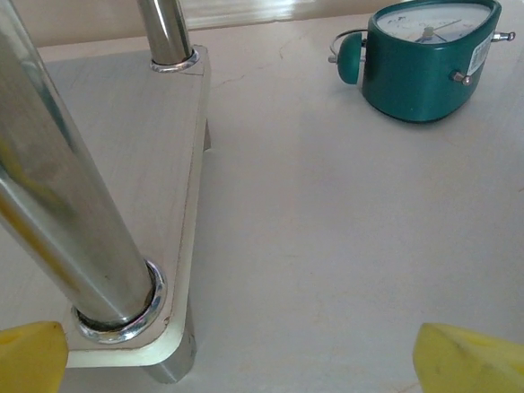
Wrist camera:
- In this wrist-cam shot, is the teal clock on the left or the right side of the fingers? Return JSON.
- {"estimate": "right"}
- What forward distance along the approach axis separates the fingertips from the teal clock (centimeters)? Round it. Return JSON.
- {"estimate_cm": 17}
